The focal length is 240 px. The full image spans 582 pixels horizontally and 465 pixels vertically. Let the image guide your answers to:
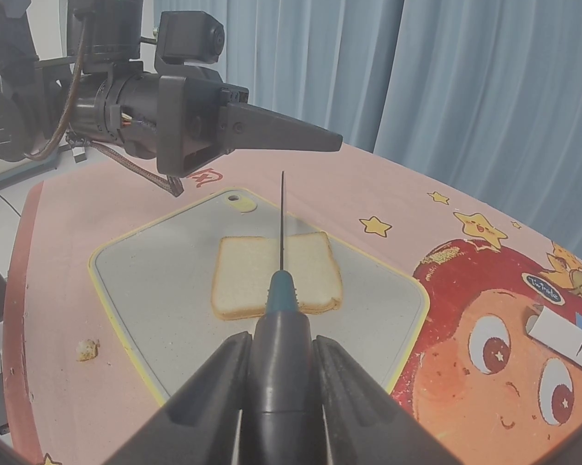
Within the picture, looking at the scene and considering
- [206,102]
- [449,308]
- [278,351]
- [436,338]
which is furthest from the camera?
[449,308]

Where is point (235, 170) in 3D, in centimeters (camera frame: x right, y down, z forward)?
(-8.4, -9.4, 35.1)

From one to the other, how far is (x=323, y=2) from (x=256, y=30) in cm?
48.8

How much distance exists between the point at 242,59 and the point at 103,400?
5.413 feet

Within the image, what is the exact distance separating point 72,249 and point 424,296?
34.1cm

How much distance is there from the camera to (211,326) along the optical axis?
0.156 metres

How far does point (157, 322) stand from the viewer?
15.2 cm

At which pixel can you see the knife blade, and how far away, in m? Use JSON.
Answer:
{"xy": [282, 225], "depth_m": 0.248}

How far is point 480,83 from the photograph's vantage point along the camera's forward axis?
579 mm

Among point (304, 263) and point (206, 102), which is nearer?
point (206, 102)

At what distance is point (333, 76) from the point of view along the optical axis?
0.886m

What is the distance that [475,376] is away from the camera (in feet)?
0.431

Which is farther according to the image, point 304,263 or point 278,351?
point 304,263

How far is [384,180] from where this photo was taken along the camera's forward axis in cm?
36.2

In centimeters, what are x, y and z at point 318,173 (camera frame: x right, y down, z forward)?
(4.2, -8.9, 35.9)

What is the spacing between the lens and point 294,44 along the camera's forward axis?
3.253 feet

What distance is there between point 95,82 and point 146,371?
0.198m

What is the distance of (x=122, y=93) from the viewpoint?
11.5cm

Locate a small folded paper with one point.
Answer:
[574,342]
